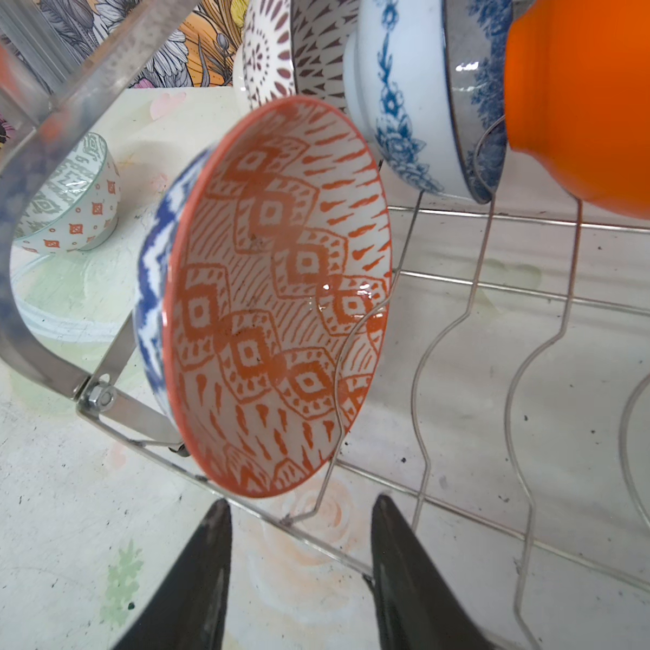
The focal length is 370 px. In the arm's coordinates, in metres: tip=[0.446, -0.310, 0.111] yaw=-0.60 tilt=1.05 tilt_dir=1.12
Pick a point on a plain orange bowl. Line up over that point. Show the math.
Plain orange bowl: at (621, 73)
Spot straight below the gripper: (353, 540)
Offset right in the image ~ 0.106 m
Offset up in the image ~ 0.103 m
Image right, in the arm's axes = (cos(yaw), sin(yaw)) = (cos(-0.60), sin(-0.60)) = (0.825, -0.565)
Image up, in the arm's axes = (-sin(yaw), cos(yaw)) = (0.565, 0.825)
Move = offset right * image right + offset up * image up = 0.106 * (0.825, -0.565) + 0.103 * (0.565, 0.825) = (0.146, 0.025) m
Target = tip + move = (0.446, -0.310) + (0.146, 0.025) = (0.592, -0.285) m
Length of the move = sqrt(0.146**2 + 0.025**2) = 0.148 m
Lined up already (within 0.02 m)? 0.148 >= 0.02, so no
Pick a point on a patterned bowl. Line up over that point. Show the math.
Patterned bowl: at (267, 253)
Spot straight below the gripper: (353, 540)
Offset right in the image ~ -0.017 m
Offset up in the image ~ 0.099 m
Image right, in the arm's axes = (cos(yaw), sin(yaw)) = (cos(-0.60), sin(-0.60)) = (0.825, -0.565)
Image up, in the arm's axes = (-sin(yaw), cos(yaw)) = (0.565, 0.825)
Move = offset right * image right + offset up * image up = -0.017 * (0.825, -0.565) + 0.099 * (0.565, 0.825) = (0.042, 0.091) m
Target = tip + move = (0.446, -0.310) + (0.042, 0.091) = (0.488, -0.219) m
Length of the move = sqrt(0.042**2 + 0.091**2) = 0.100 m
Lined up already (within 0.02 m)? 0.100 >= 0.02, so no
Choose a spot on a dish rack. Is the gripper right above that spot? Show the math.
Dish rack: at (51, 118)
Spot straight below the gripper: (353, 540)
Offset right in the image ~ -0.070 m
Offset up in the image ~ 0.112 m
Image right, in the arm's axes = (cos(yaw), sin(yaw)) = (cos(-0.60), sin(-0.60)) = (0.825, -0.565)
Image up, in the arm's axes = (-sin(yaw), cos(yaw)) = (0.565, 0.825)
Move = offset right * image right + offset up * image up = -0.070 * (0.825, -0.565) + 0.112 * (0.565, 0.825) = (0.006, 0.132) m
Target = tip + move = (0.446, -0.310) + (0.006, 0.132) = (0.452, -0.178) m
Length of the move = sqrt(0.006**2 + 0.132**2) = 0.132 m
Lined up (within 0.02 m)? 0.132 >= 0.02, so no
